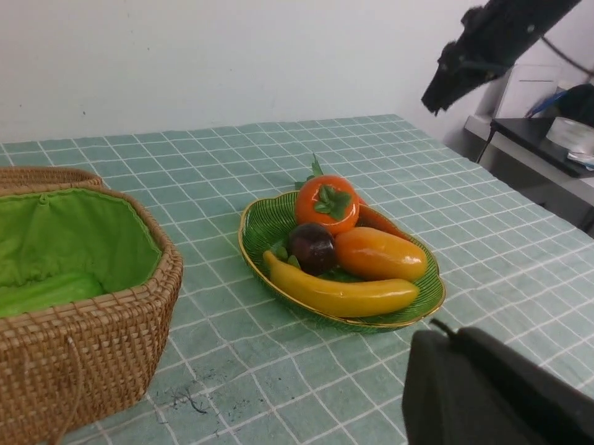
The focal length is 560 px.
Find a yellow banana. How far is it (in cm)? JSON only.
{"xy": [346, 300], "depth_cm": 60.3}
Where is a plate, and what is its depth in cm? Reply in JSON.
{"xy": [266, 218], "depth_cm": 74.1}
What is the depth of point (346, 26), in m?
1.045
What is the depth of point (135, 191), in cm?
78.5
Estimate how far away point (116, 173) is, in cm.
81.2
